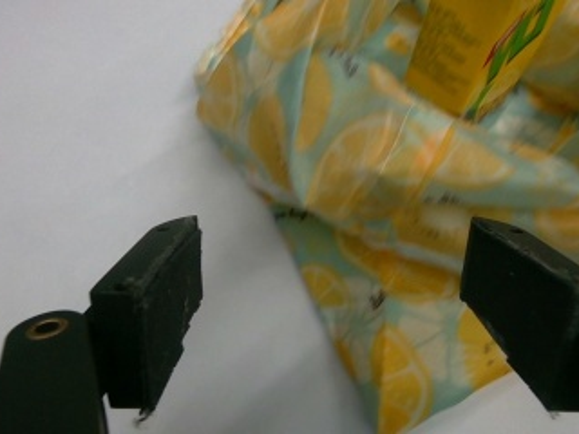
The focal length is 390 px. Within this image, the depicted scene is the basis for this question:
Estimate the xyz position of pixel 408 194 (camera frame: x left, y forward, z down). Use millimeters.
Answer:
(-38, 126, -7)

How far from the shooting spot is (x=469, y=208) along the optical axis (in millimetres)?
136

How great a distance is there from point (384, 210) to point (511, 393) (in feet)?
0.30

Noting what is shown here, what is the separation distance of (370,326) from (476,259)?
69 mm

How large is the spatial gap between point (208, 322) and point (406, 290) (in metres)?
0.08

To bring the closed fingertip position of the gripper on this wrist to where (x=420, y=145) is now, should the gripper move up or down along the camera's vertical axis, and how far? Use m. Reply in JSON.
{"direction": "up", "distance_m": 0.030}

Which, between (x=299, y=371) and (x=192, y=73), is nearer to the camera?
(x=299, y=371)

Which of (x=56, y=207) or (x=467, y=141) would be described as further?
(x=56, y=207)

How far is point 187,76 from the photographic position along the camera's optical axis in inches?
10.15

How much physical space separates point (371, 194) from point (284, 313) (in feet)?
0.23

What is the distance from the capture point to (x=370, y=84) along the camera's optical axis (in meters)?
0.14

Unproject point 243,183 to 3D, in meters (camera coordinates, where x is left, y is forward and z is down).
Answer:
(0.024, 0.209, -0.018)

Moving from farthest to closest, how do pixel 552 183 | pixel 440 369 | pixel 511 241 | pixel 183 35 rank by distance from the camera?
1. pixel 183 35
2. pixel 440 369
3. pixel 552 183
4. pixel 511 241

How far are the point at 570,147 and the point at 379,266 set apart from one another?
97mm

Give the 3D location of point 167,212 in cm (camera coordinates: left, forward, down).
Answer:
(6.1, 19.8, -0.2)

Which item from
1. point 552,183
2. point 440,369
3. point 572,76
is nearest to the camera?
point 552,183

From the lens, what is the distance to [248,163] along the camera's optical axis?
191mm

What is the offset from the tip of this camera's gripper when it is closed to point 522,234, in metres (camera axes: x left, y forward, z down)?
(-0.040, -0.026, -0.004)

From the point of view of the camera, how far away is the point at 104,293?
0.07 m

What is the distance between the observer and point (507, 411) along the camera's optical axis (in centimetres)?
15.0

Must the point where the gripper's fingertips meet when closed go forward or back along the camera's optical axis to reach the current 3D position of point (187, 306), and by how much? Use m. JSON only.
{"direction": "back", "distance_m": 0.023}

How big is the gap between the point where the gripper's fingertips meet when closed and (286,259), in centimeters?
7.4

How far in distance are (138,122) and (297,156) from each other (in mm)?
132

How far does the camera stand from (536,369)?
0.07 meters

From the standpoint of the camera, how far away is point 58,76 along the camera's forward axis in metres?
0.25

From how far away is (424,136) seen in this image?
0.12 metres

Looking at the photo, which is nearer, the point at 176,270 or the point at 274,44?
the point at 176,270
